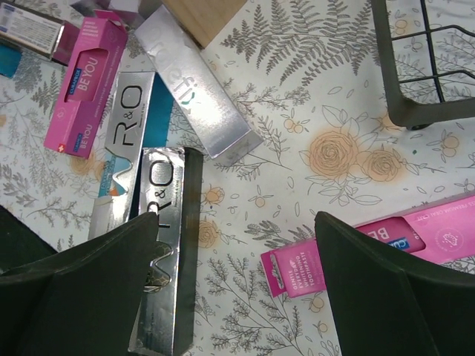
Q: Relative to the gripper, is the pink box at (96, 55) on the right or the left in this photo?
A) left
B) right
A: A) left
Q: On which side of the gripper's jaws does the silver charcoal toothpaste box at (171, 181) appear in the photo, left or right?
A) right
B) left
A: B) left
